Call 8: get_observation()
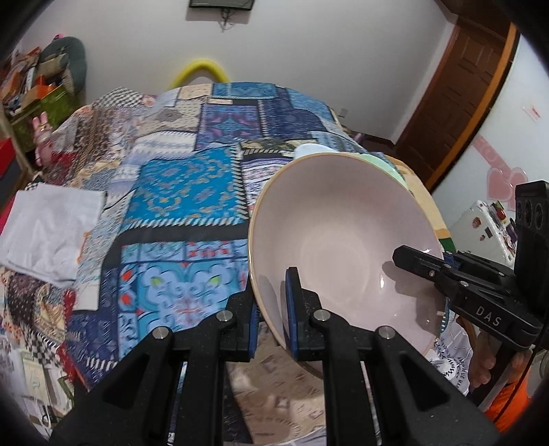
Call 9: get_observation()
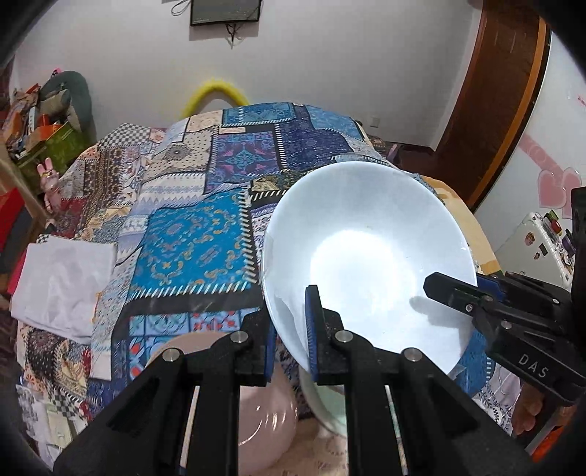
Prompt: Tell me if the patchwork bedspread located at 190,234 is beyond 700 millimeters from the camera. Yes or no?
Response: no

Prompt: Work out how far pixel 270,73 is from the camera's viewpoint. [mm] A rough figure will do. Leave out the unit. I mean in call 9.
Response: 1168

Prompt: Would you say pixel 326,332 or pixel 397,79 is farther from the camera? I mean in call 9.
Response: pixel 397,79

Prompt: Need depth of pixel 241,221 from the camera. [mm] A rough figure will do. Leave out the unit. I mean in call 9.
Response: 365

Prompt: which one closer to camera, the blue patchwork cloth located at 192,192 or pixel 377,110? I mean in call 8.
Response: blue patchwork cloth located at 192,192

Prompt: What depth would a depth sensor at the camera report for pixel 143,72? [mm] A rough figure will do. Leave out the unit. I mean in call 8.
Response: 957

